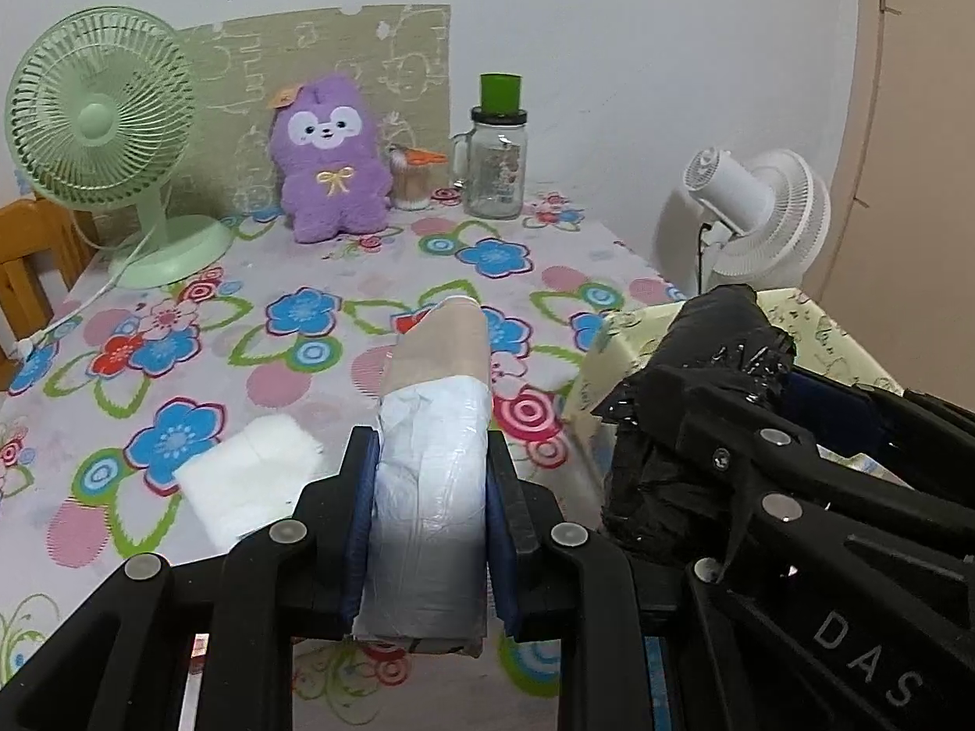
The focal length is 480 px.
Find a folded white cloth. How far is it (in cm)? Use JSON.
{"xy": [254, 475], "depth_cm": 27.0}
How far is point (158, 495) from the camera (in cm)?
27.7
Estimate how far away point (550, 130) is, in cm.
72.3
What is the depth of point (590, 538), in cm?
7.4
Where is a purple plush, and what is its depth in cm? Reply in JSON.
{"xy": [328, 163], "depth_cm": 55.1}
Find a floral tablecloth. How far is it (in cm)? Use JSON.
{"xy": [183, 366], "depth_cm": 39.1}
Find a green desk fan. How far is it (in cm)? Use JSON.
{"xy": [105, 124], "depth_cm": 35.6}
